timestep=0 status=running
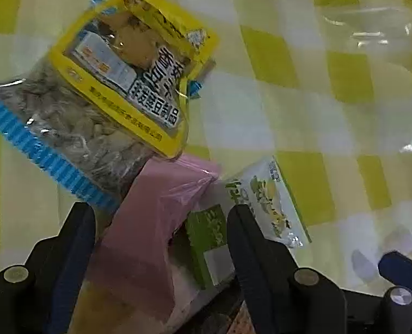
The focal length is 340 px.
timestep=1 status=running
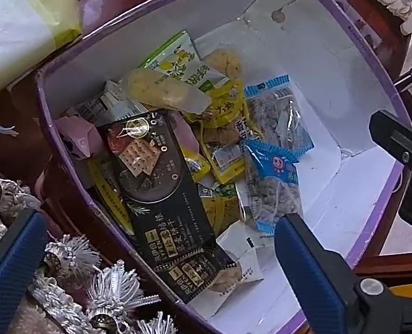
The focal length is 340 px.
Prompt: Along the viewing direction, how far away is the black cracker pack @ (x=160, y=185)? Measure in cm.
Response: 25.0

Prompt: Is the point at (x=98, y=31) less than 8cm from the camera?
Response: no

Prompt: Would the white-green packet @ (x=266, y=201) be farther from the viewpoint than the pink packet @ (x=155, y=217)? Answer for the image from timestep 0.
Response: yes

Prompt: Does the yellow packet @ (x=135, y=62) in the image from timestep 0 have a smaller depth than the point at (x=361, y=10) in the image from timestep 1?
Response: yes

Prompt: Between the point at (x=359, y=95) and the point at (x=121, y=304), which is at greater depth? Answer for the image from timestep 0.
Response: point at (x=359, y=95)

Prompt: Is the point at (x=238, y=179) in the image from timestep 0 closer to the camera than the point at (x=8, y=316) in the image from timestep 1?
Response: no

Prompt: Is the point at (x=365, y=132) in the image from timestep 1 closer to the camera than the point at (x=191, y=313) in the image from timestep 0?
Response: no

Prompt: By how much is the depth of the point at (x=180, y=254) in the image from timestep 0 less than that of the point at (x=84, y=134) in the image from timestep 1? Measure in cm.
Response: 7.7

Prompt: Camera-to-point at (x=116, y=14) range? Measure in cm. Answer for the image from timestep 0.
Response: 14.3

